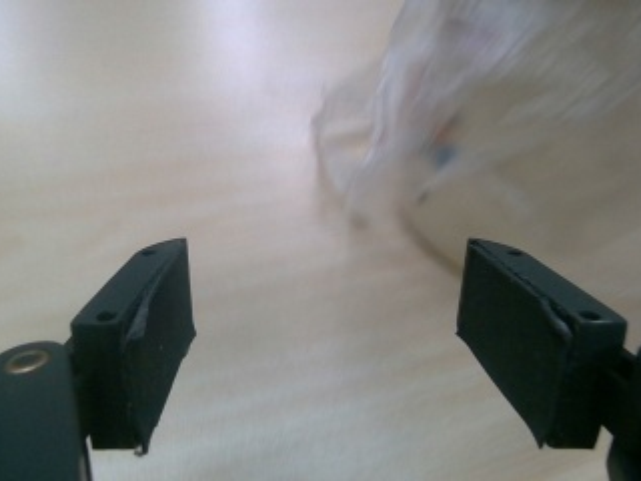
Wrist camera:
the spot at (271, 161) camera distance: 25 cm
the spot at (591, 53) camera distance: 12 cm
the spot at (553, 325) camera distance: 8 cm
